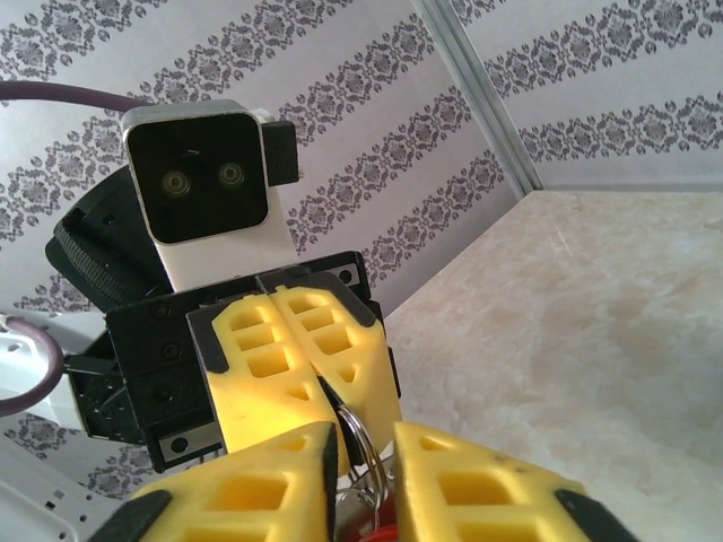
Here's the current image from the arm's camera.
[request] How far off is the spot at column 93, row 293 from whoever took this picture?
[reply] 9.1 in
[request] how far away is the spot at column 336, row 151 from the spot at column 470, row 36
[reply] 11.7 in
[request] Depth reading at the spot at column 336, row 151?
[reply] 29.1 in
[request] how far is it the spot at column 227, row 355 to the spot at column 567, row 165
[reply] 30.4 in
[request] Range to the spot at column 578, row 137?
[reply] 27.3 in
[request] Find the distance between the spot at column 80, row 28 and the camera.
[reply] 23.2 in
[request] I'd like to know the distance between the spot at column 80, row 28 and the spot at column 578, row 137.
[reply] 28.9 in
[request] quick check: the spot at column 227, row 355 or the spot at column 470, row 36 closer to cam?
[reply] The spot at column 227, row 355
